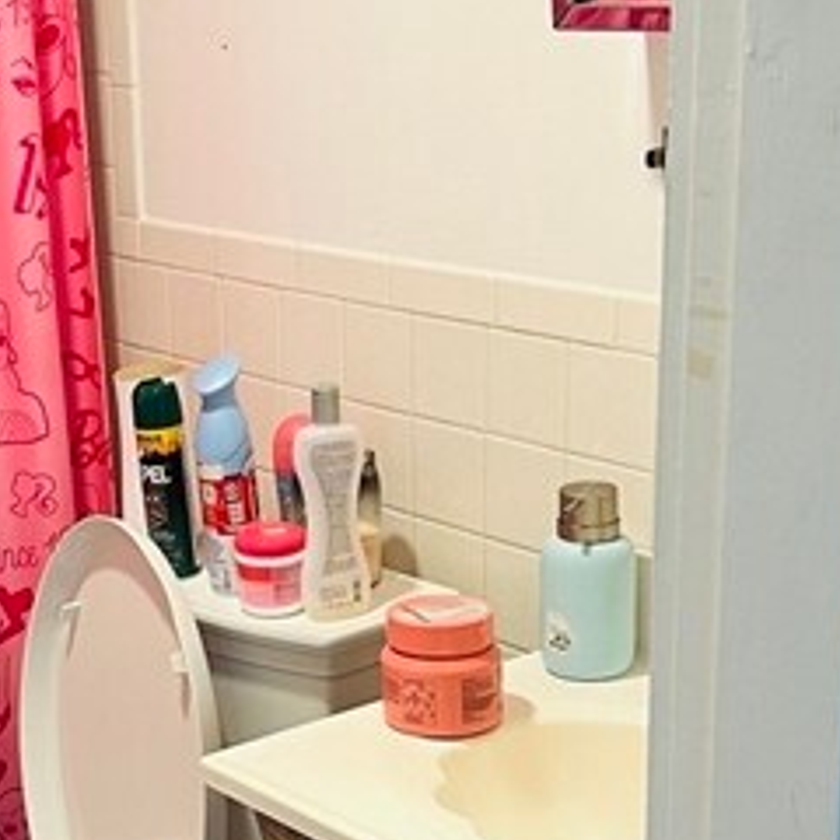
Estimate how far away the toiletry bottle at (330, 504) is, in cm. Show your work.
Opposite edges: (327, 388), (342, 618)
Physical size ≈ 23.1 cm
Size in the image = √((342 − 327)² + (618 − 388)²) = 230 px
Focal length ≈ 2020 px
Depth = focal length × physical size ÷ size in the image = 2020 × 23.1 ÷ 230 = 202.9 cm
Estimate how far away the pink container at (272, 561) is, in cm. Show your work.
Opposite edges: (266, 519), (266, 615)
Physical size ≈ 9.7 cm
Size in the image = 615 − 519 = 96 px
Depth = focal length × physical size ÷ size in the image = 2020 × 9.7 ÷ 96 = 204.1 cm
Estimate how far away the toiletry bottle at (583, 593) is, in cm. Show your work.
Opposite edges: (589, 480), (589, 682)
Physical size ≈ 18.8 cm
Size in the image = 682 − 480 = 202 px
Depth = focal length × physical size ÷ size in the image = 2020 × 18.8 ÷ 202 = 188.0 cm
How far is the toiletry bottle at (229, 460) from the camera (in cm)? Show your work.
Opposite edges: (209, 361), (229, 593)
Physical size ≈ 24.9 cm
Size in the image = √((229 − 209)² + (593 − 361)²) = 233 px
Depth = focal length × physical size ÷ size in the image = 2020 × 24.9 ÷ 233 = 215.9 cm
